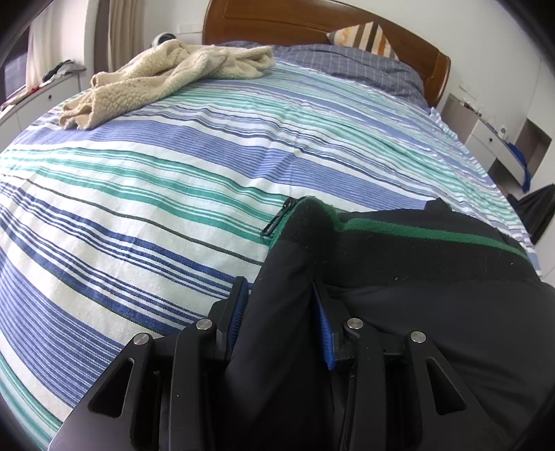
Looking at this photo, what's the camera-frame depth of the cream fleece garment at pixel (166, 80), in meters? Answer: 0.265 m
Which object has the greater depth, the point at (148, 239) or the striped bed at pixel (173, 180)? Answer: the striped bed at pixel (173, 180)
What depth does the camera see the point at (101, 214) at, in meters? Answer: 0.113 m
